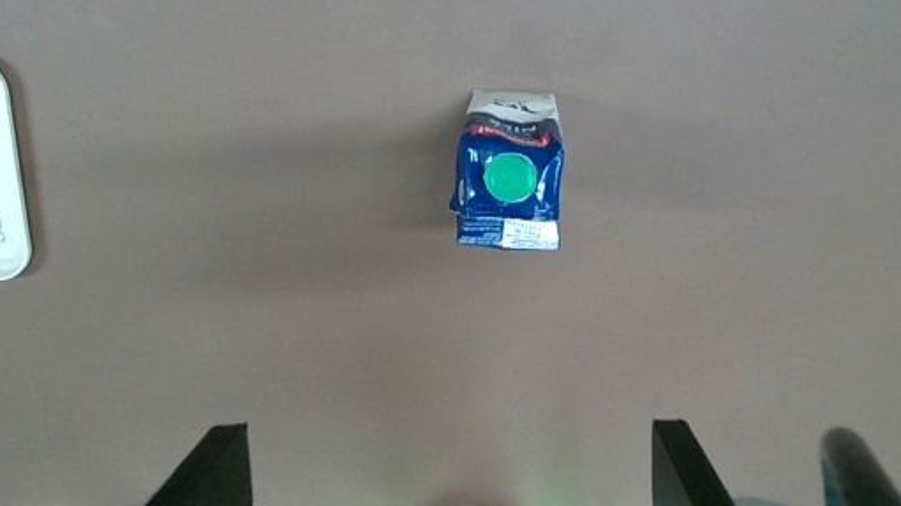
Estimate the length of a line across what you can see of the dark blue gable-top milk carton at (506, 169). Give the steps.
Actual size ≈ 6.7 cm
Opposite edges: (458, 166), (560, 173)
Size in pixels = √((560 - 458)² + (173 - 166)²) = 102 px
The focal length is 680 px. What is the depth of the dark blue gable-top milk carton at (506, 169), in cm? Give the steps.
Distance from the camera = focal length · actual size / size in pixels = 680 · 6.7 / 102 = 44.7 cm
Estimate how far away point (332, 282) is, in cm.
67.9
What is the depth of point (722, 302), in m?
0.68
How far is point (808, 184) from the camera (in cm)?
65.2
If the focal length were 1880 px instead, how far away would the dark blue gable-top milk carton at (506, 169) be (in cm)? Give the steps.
Distance from the camera = focal length · actual size / size in pixels = 1880 · 6.7 / 102 = 123.5 cm
